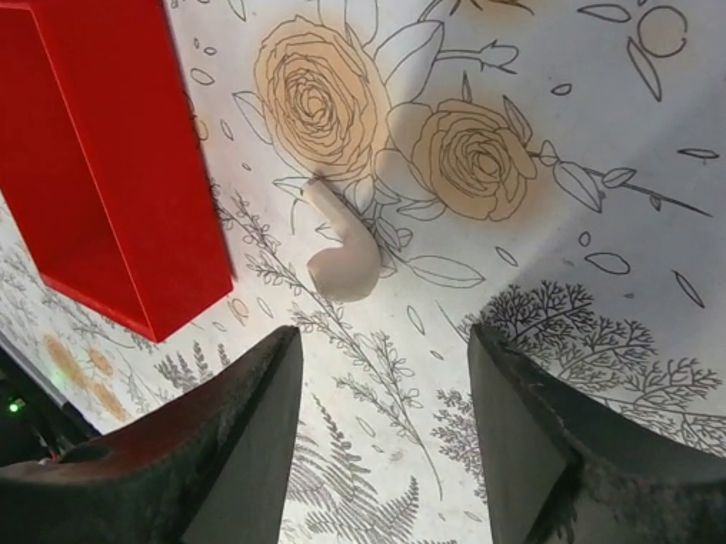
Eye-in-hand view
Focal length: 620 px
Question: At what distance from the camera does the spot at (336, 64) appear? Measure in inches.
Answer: The camera is 5.3 inches from the spot at (336, 64).

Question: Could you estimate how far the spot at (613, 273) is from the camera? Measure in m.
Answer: Estimated at 0.119 meters.

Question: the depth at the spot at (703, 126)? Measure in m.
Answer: It's about 0.095 meters away.

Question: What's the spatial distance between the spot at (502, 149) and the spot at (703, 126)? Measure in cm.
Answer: About 3.7 centimeters, straight-line.

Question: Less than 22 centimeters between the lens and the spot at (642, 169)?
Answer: Yes

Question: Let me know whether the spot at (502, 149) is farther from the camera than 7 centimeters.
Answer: Yes

